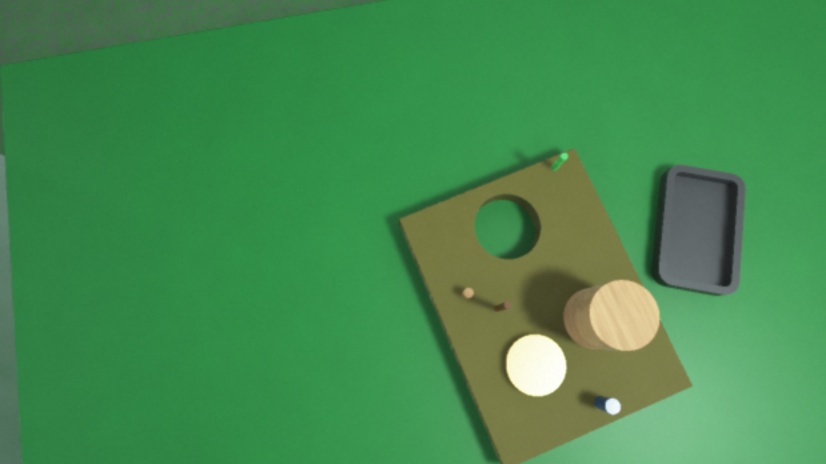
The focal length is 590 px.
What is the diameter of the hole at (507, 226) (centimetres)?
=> 4.9
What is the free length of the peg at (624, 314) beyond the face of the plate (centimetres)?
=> 5.8
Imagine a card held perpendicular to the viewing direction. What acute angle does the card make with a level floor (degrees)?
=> 11
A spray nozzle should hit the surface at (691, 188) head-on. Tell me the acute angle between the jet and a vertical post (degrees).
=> 0
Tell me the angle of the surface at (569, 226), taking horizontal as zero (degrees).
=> 0
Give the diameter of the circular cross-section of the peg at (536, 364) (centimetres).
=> 4.1
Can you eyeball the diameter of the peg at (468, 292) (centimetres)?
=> 0.7
